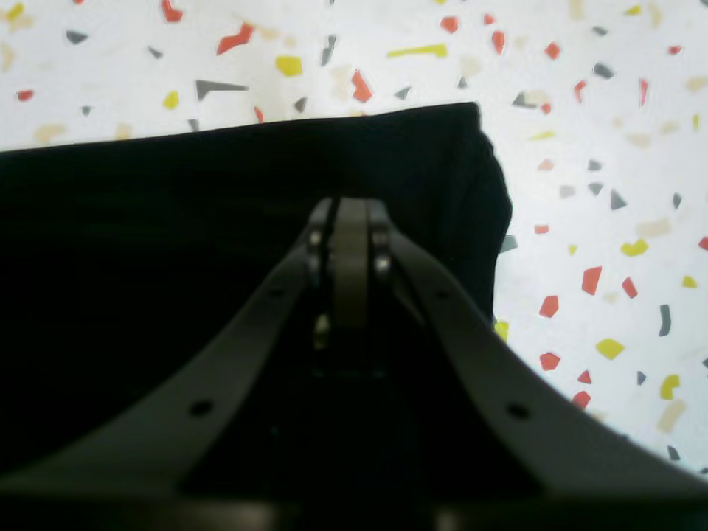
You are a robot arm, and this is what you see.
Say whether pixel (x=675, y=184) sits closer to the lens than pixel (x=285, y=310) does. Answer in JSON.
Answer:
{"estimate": false}
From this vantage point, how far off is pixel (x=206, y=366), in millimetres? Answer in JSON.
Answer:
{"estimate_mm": 67}
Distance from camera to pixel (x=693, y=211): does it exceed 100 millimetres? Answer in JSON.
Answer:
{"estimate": true}
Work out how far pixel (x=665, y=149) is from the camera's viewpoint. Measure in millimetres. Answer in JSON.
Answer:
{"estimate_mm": 193}
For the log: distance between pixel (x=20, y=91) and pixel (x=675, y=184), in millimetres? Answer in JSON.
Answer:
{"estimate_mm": 307}
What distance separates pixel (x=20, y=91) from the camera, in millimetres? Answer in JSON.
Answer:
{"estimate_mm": 180}
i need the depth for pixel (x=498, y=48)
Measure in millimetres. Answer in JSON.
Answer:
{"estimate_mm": 192}
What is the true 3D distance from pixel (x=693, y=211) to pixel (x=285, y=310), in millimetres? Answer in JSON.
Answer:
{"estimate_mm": 212}
